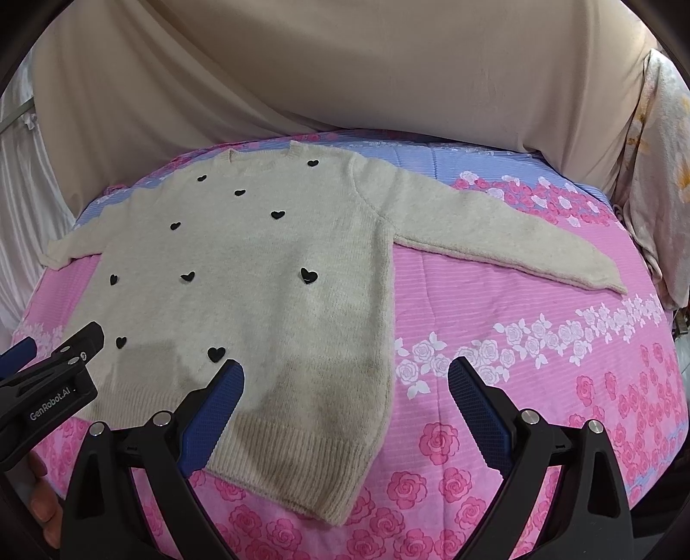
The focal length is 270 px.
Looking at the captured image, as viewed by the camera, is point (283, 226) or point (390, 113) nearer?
point (283, 226)

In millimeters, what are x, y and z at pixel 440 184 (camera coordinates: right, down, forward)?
(157, -175, 402)

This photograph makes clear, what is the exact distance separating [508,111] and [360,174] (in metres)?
0.363

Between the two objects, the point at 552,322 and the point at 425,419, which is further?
the point at 552,322

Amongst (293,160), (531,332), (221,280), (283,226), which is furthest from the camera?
(293,160)

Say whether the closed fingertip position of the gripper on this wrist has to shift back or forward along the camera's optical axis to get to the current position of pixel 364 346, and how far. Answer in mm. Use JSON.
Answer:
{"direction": "forward", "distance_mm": 113}

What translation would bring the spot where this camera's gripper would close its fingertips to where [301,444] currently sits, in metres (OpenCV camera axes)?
(-0.039, 0.093, 0.062)

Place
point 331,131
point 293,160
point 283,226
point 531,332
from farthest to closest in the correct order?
point 331,131 > point 293,160 > point 283,226 > point 531,332

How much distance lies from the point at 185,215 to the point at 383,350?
38.0 centimetres

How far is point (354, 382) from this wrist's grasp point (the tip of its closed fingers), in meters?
0.104

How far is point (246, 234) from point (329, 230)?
0.115 metres

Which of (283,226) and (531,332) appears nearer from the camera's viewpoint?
(531,332)

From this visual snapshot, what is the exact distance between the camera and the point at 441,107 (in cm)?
41.3

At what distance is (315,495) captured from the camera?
16.5cm

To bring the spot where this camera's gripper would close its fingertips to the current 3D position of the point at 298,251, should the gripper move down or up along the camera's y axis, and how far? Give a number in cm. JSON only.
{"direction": "up", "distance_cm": 8.1}

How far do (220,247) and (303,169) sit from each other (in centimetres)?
20.5

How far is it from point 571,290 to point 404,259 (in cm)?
25.4

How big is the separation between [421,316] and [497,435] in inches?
8.12

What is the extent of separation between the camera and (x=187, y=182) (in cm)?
43.7

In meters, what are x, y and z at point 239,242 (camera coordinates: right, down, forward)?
(-0.143, -0.061, 0.330)

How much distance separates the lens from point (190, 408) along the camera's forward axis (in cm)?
7.2

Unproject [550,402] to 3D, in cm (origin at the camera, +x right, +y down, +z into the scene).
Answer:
(21.3, 11.9, 20.0)

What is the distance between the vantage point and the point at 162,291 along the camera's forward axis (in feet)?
0.940

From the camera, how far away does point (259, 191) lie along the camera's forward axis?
1.305 feet

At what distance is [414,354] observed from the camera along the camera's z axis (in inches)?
9.69

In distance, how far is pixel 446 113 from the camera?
0.426m

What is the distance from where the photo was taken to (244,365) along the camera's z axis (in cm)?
23.3
